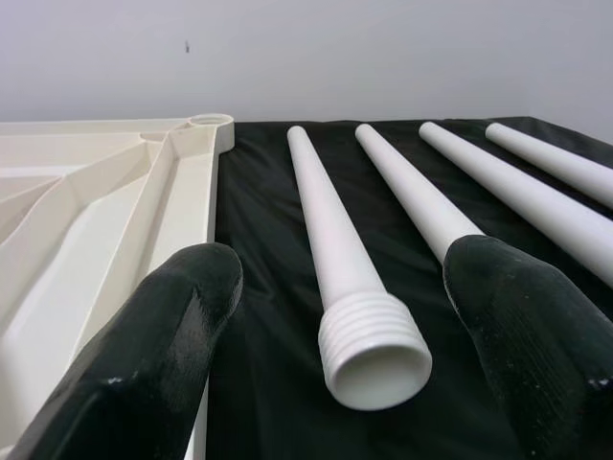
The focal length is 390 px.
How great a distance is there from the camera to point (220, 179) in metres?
0.389

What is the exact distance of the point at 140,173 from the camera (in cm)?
38.8

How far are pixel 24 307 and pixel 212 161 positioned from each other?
0.183 meters

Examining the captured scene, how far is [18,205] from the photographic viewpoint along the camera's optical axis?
11.22 inches

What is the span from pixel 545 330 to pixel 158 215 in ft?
0.996

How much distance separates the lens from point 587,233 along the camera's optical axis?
266 millimetres

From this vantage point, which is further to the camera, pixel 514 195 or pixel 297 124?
pixel 297 124

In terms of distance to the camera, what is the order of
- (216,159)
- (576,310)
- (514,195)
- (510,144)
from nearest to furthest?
(576,310) → (514,195) → (216,159) → (510,144)

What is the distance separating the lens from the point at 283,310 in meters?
0.227

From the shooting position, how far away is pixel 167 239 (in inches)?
11.17

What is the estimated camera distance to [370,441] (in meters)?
0.160

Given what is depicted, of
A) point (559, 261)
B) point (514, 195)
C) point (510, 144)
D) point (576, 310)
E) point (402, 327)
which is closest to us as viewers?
point (576, 310)

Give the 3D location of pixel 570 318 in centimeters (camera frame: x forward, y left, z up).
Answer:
(6.1, -4.1, -1.4)

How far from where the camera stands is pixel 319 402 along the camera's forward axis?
0.175m

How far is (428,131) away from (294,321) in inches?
14.70

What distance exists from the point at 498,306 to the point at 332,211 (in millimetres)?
213

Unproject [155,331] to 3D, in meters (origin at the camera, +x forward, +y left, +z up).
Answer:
(0.061, 0.025, -0.016)

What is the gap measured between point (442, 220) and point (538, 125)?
0.448 m

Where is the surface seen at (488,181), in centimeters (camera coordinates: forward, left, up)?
(37.2, -17.0, 4.5)

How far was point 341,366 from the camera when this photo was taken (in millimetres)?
166

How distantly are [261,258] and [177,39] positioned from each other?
1.163 feet

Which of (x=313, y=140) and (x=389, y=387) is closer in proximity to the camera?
(x=389, y=387)
